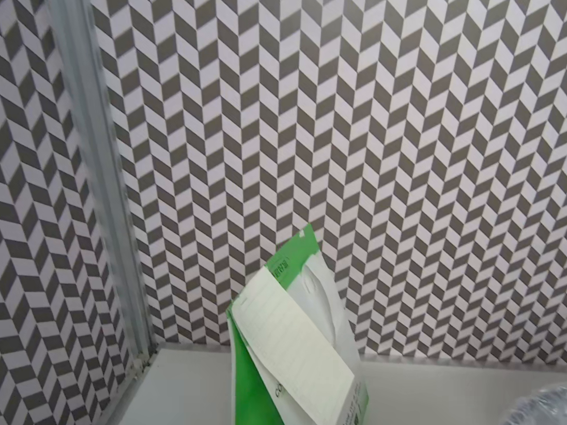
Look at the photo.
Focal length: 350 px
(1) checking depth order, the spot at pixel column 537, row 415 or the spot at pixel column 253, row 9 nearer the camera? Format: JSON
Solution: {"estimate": "spot at pixel column 537, row 415"}
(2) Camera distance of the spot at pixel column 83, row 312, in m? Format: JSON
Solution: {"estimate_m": 0.508}
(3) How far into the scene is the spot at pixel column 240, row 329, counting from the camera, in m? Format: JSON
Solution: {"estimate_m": 0.275}
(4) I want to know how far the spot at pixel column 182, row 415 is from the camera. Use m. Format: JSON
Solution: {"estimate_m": 0.492}
